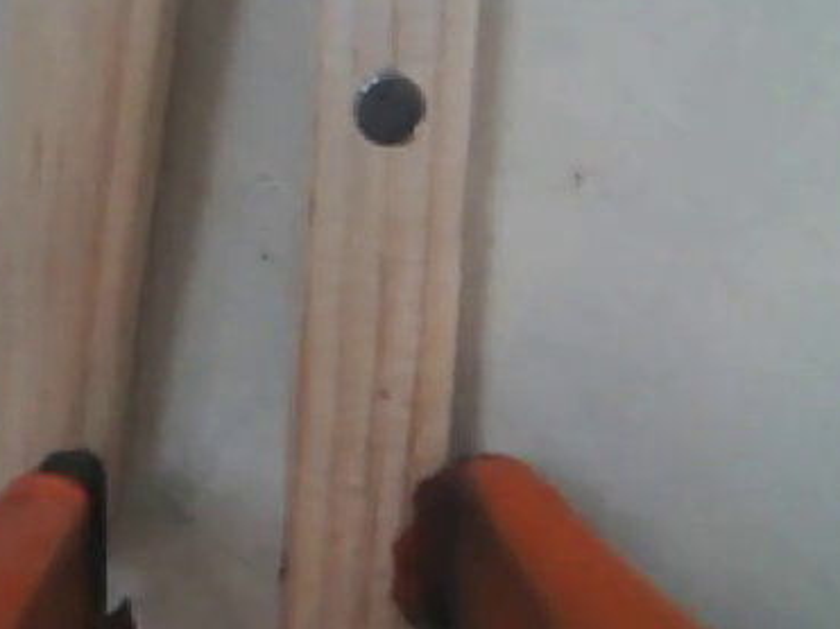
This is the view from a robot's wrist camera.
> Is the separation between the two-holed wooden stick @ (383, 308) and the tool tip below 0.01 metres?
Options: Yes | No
No
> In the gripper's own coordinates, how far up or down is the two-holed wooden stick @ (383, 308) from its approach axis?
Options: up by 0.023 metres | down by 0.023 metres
up by 0.023 metres
